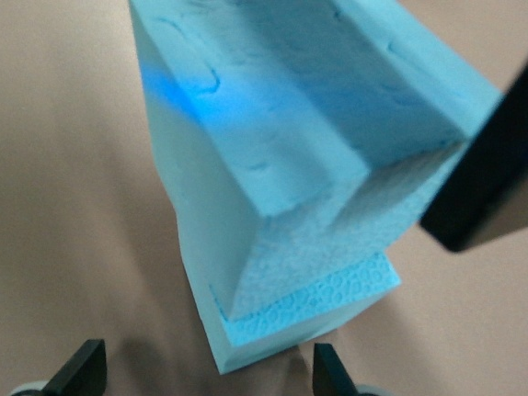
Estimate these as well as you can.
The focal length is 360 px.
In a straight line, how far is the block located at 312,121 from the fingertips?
My estimate: 13.1 centimeters.
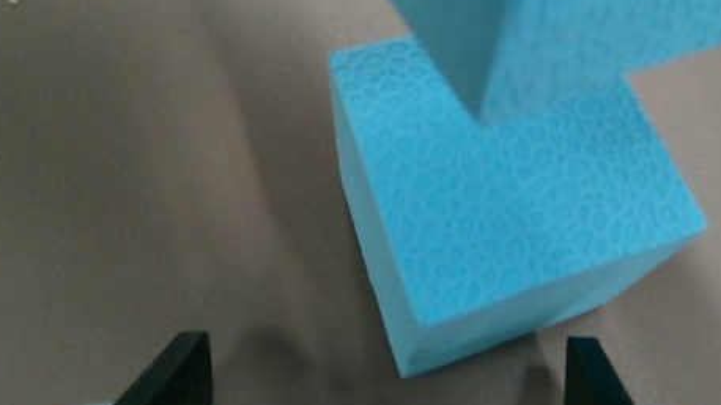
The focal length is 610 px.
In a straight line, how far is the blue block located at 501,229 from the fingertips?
My estimate: 7.0 centimeters.
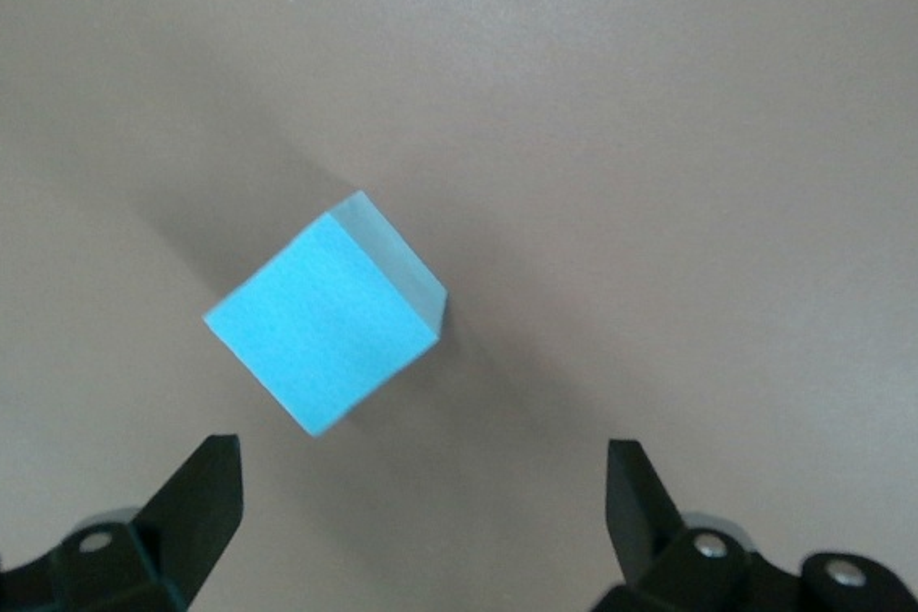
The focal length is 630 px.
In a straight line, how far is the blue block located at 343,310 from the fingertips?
My estimate: 7.0 centimeters.
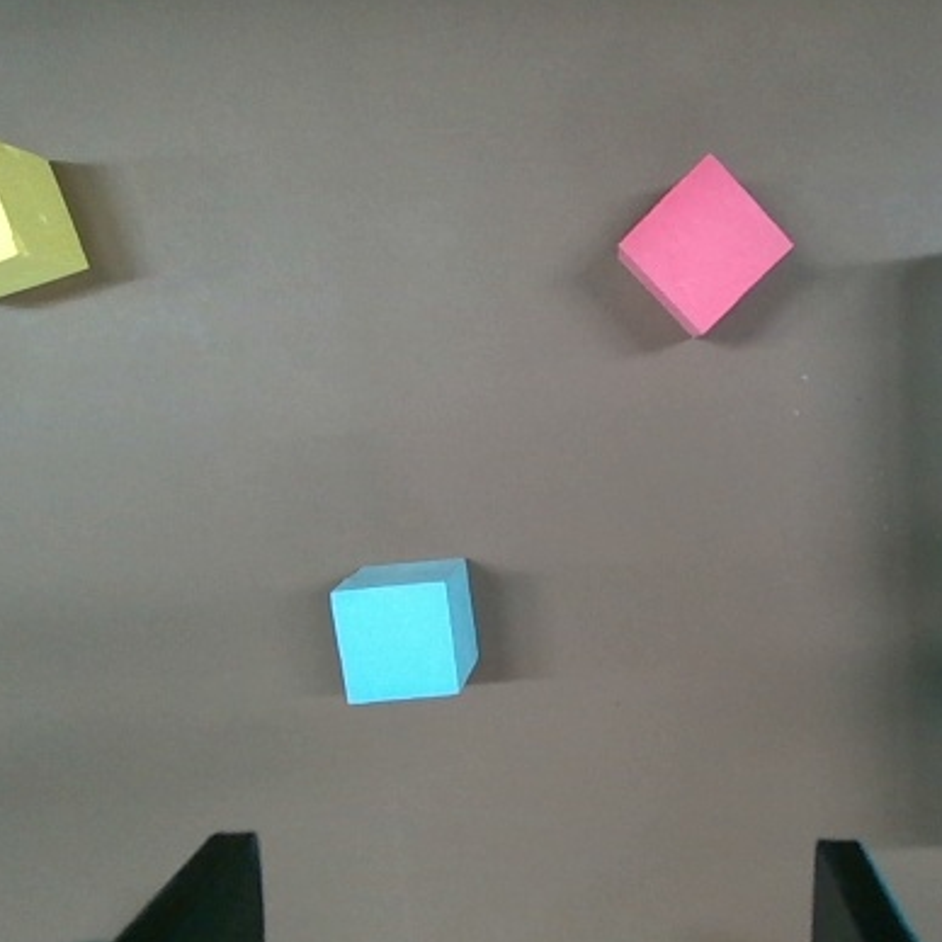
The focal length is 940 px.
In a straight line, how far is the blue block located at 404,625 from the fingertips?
My estimate: 31.9 centimeters.
